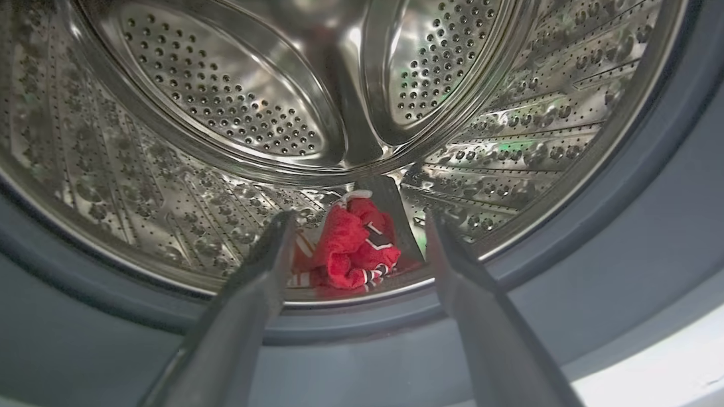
- camera range to the spot at pixel 667,388: 19.5cm.
- larger camera distance the spot at pixel 84,361 or the spot at pixel 619,313: The spot at pixel 619,313.
- depth at the spot at pixel 322,361: 20.7cm.
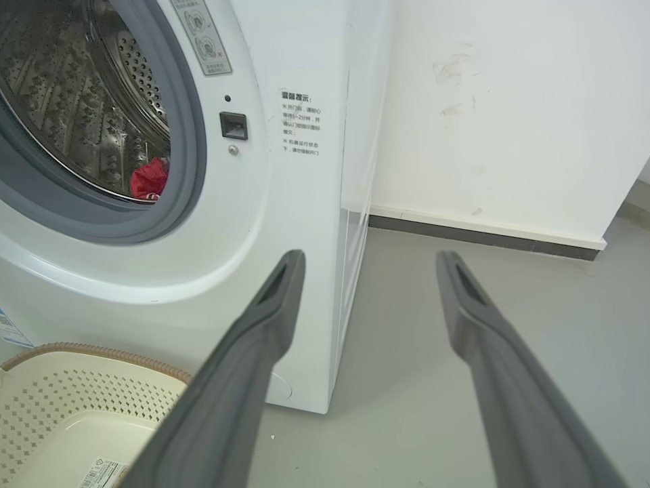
- camera range to the spot at pixel 296,131: 26.6cm.
- larger camera distance the spot at pixel 41,407 or the spot at pixel 562,137: The spot at pixel 562,137.
- depth at the spot at pixel 619,239: 97.6cm.
